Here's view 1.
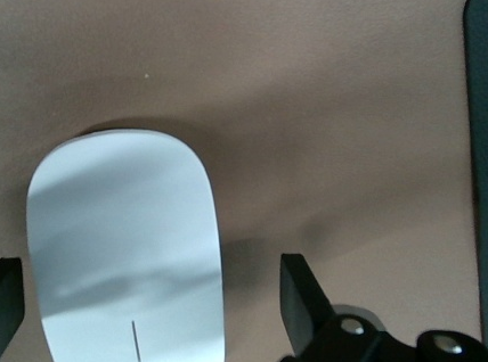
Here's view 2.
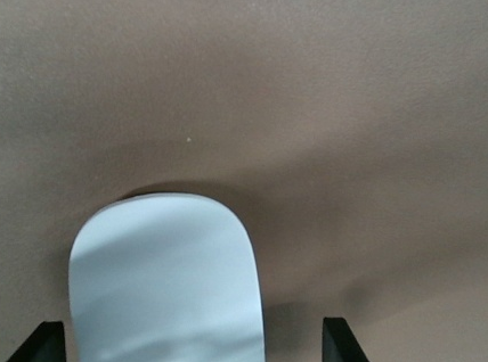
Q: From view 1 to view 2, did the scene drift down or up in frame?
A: Down
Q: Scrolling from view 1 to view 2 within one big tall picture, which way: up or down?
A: Up
